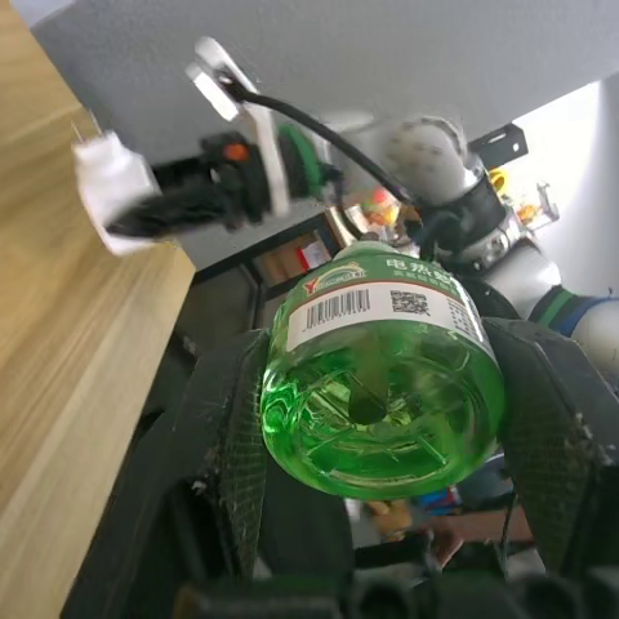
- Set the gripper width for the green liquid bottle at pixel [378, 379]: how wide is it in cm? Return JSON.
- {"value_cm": 4.2}
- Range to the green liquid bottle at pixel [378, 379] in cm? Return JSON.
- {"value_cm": 8.7}
